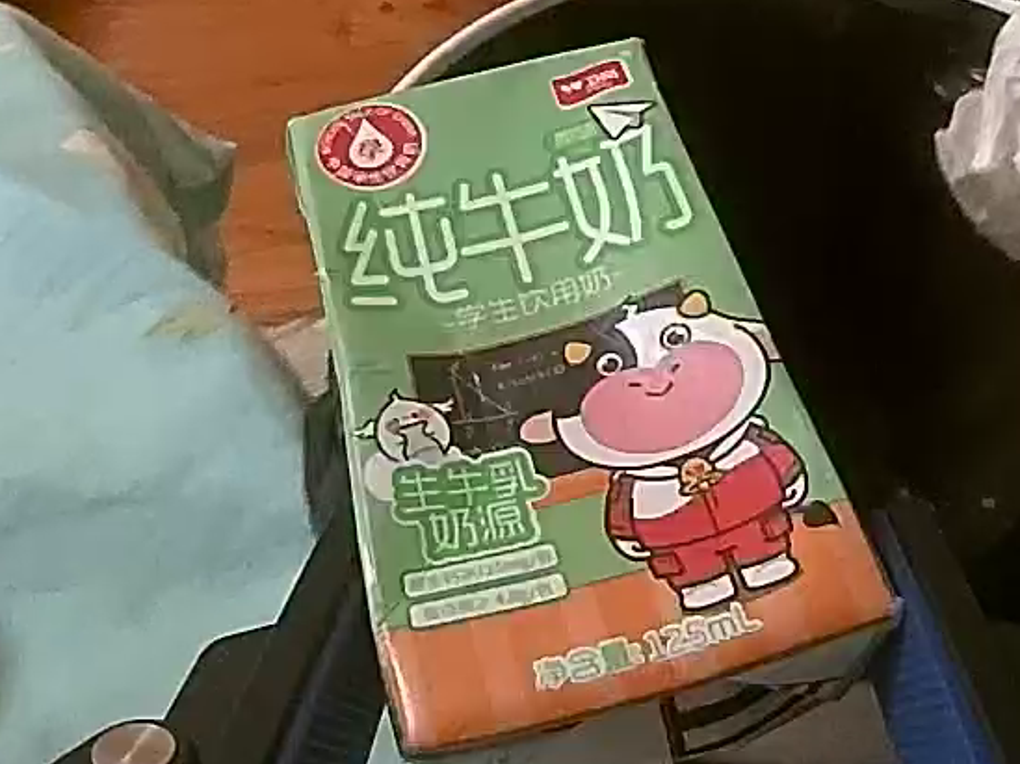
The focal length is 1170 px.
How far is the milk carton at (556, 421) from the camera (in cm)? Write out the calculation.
True size ≈ 4.3 cm
Edge pixels: (349, 473), (784, 364)
Size in pixels = √((784 − 349)² + (473 − 364)²) = 448 px
Distance from the camera = focal length × true size ÷ size in pixels = 1170 × 4.3 ÷ 448 = 11.2 cm
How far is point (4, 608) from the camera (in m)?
0.18
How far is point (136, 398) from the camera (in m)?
0.21
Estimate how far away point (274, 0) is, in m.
1.22
